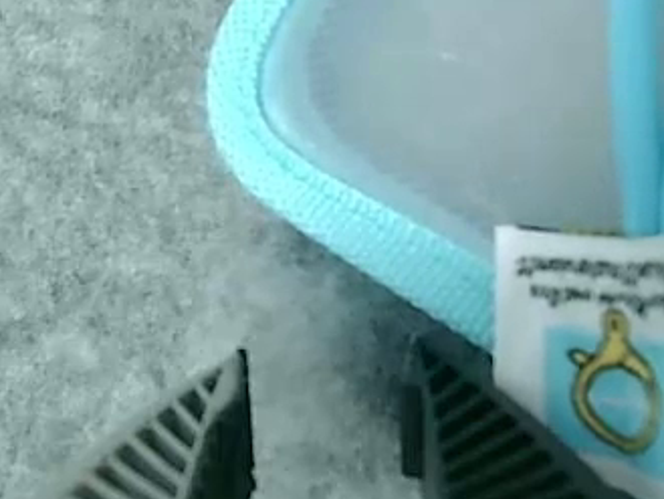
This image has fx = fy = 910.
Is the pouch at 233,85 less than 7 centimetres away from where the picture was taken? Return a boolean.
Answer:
false
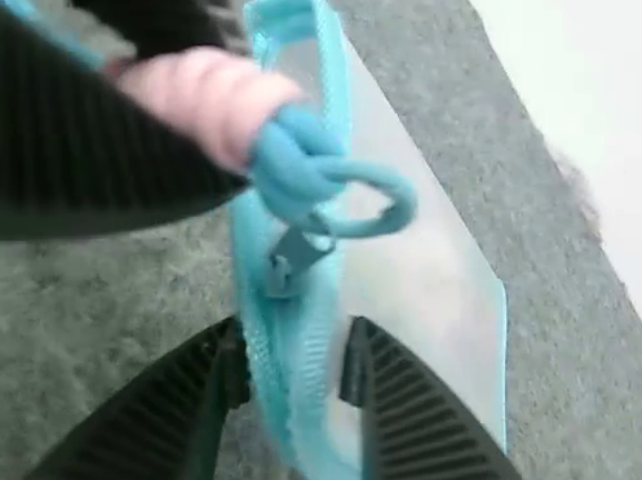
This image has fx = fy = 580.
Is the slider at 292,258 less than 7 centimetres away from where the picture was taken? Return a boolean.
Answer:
false
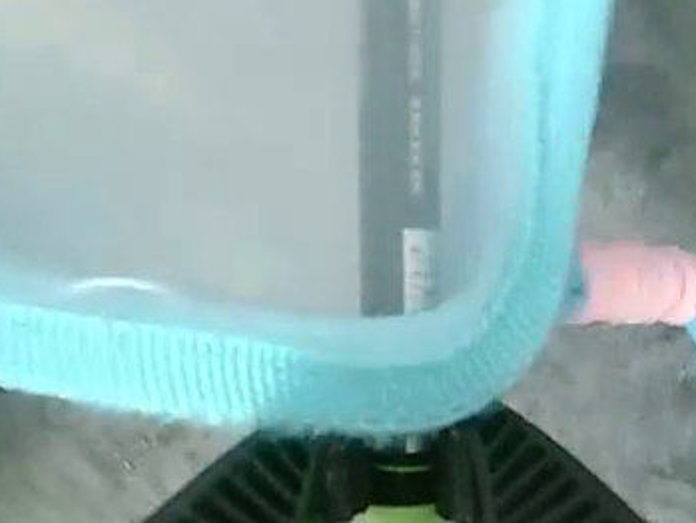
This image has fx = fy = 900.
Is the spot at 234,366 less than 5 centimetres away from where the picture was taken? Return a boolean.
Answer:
false
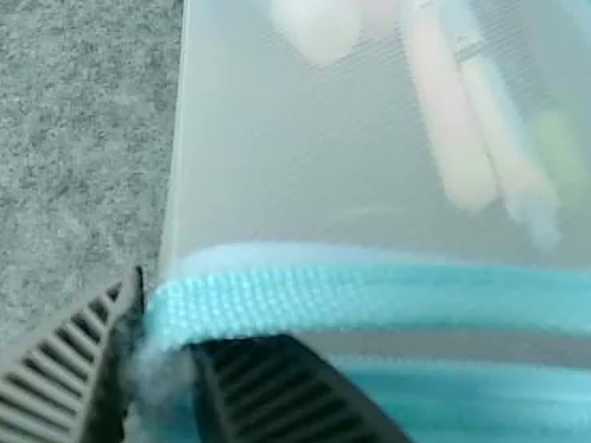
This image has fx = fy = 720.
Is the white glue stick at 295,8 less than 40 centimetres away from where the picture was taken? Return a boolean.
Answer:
true
